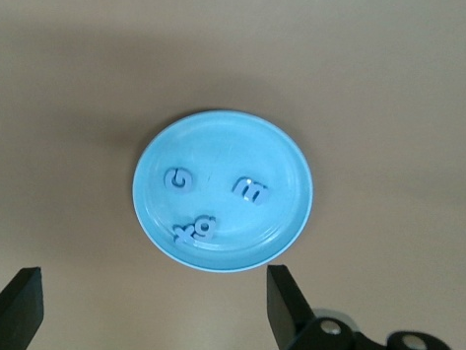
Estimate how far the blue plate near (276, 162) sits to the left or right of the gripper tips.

right by 120 millimeters

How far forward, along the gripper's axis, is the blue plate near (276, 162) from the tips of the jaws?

259 millimeters

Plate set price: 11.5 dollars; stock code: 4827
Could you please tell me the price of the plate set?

The plate set costs 11.5 dollars.

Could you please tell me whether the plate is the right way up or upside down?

The plate is the right way up.

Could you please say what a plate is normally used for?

Serving or holding food

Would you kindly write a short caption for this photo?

A blue plate holding small blue letter shapes rests on a plain beige surface.

